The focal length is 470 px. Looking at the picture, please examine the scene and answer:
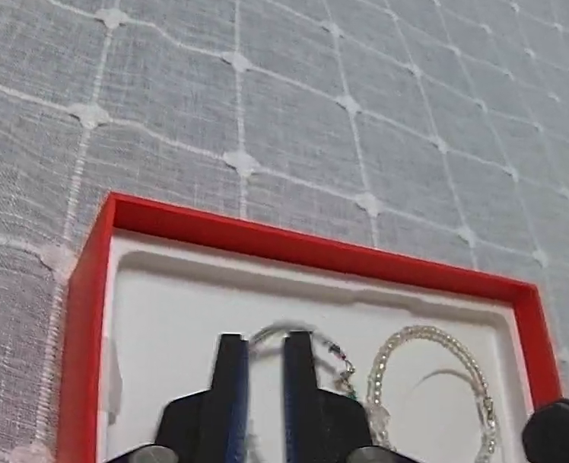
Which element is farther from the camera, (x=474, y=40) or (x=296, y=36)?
(x=474, y=40)

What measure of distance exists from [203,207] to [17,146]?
80mm

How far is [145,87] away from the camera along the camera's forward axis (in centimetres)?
24.7

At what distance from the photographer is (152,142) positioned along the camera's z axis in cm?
23.2

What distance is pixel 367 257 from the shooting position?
0.608 ft

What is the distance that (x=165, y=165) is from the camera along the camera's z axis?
9.05 inches

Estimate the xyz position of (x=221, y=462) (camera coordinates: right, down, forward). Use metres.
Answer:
(-0.009, 0.035, 0.080)

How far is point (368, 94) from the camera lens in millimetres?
339

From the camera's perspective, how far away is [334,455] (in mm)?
84

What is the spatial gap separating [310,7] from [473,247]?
0.191 metres

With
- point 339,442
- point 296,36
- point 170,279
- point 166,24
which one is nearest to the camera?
point 339,442

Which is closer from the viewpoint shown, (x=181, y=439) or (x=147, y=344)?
(x=181, y=439)

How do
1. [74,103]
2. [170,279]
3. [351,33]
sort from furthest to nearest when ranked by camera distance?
[351,33] → [74,103] → [170,279]

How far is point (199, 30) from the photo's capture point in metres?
0.288

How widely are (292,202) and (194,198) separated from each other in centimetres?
4.9

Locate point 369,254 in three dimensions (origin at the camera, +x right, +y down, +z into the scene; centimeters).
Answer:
(2.8, 0.8, 18.4)

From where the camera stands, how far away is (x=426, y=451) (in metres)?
0.185

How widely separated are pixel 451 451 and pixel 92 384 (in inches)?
5.30

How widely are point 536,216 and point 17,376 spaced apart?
343mm

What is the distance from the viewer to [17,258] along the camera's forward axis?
0.583ft

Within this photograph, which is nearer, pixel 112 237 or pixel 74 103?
pixel 112 237

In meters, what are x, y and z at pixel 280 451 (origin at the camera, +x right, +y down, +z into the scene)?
(-0.001, 0.064, 0.154)

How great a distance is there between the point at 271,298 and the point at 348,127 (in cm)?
15.9
